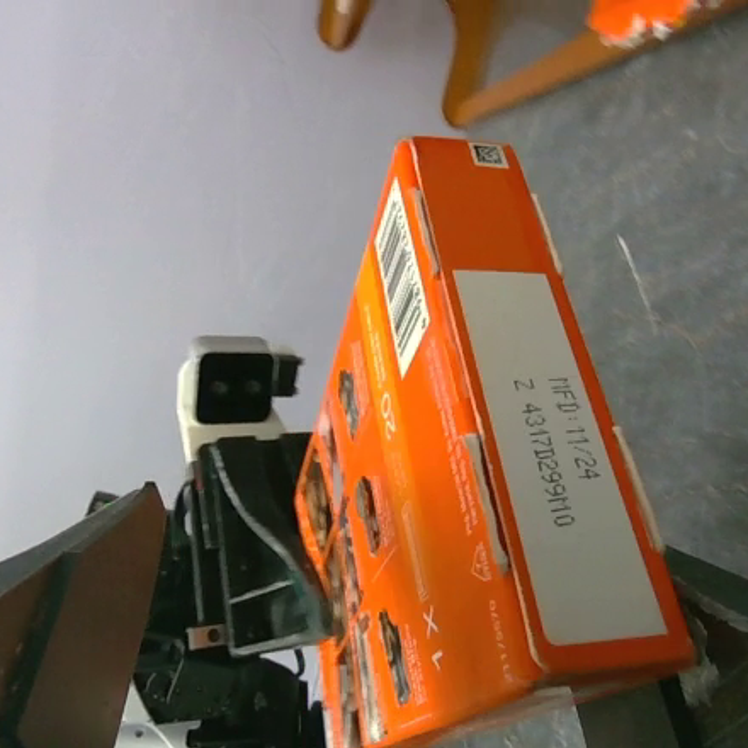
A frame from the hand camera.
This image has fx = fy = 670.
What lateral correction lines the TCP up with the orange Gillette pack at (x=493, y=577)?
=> Something like 20 mm to the right.
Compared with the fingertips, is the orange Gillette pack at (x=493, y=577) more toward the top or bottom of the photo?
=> The orange Gillette pack at (x=493, y=577) is nearer the bottom of the photo than the fingertips.
